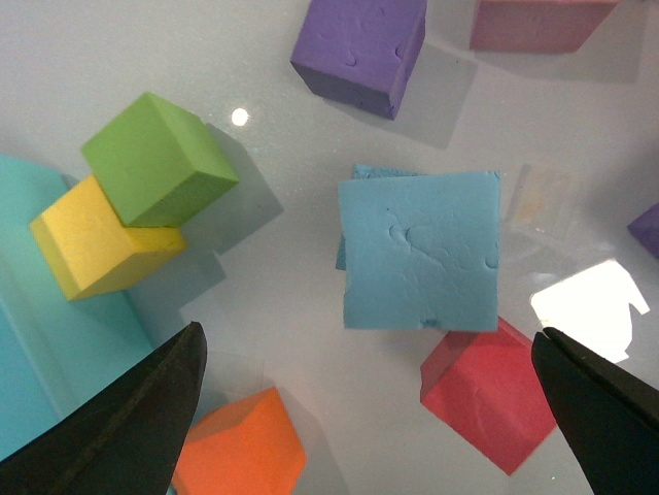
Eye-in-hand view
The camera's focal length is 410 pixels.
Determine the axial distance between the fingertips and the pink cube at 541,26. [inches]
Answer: Close to 7.3 inches.
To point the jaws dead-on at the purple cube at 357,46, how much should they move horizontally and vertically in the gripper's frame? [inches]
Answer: Move 0.3 inches to the right and 2.2 inches up.
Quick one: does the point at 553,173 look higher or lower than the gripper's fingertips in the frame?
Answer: The point at 553,173 is higher in the frame.
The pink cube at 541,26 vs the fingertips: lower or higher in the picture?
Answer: In the picture, the pink cube at 541,26 appears higher than the fingertips.
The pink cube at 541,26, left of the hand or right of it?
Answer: Hmm, right.
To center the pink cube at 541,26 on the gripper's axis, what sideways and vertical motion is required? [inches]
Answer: The in-plane displacement from the gripper axis to the pink cube at 541,26 amounts to 4.4 inches to the right and 2.6 inches up.
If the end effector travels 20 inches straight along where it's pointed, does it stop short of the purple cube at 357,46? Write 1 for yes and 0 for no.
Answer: 0
